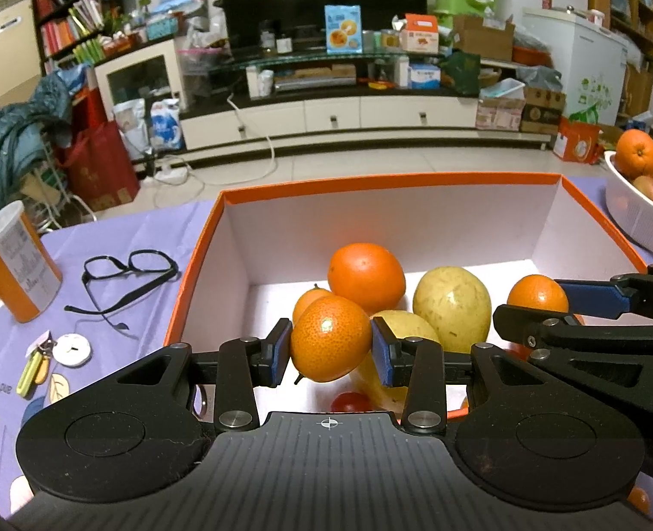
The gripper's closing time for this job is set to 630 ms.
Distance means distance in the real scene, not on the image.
Query: I'd like to know the distance between the point at <426, 72> and the point at <597, 368>.
Result: 145.6 centimeters
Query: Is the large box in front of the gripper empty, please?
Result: No, it has fruit inside.
Query: From this vantage point, how far off is the point at <597, 368>?
Result: 6.9 centimeters
Query: Identify whichever of the purple tablecloth at <125, 234> and the point at <426, 72> lies farther from the camera.
Result: the point at <426, 72>
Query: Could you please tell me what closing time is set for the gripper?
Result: The gripper's closing time is set to 630 ms.
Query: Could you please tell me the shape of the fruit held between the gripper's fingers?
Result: Round, roughly spherical
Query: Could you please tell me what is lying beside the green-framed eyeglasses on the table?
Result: The eyeglasses have black frames, not green.
Query: Are the camera and the point at <147, 216> more than 20 centimeters apart? (yes/no)
Result: yes
